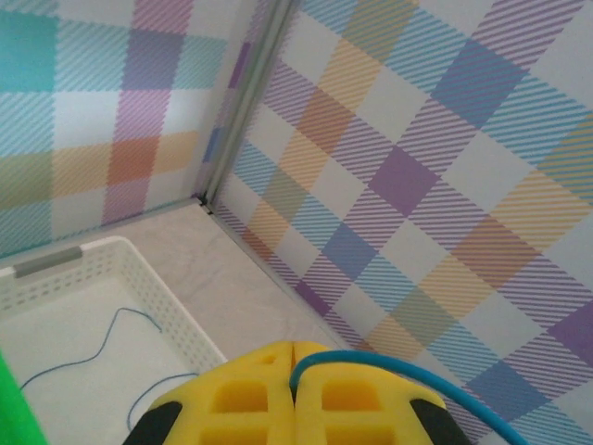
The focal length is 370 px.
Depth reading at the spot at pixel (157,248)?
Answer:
Around 661 mm
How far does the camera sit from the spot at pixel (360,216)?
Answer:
Around 663 mm
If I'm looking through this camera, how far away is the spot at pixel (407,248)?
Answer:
Around 629 mm
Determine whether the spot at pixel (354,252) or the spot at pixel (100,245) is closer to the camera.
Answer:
The spot at pixel (100,245)
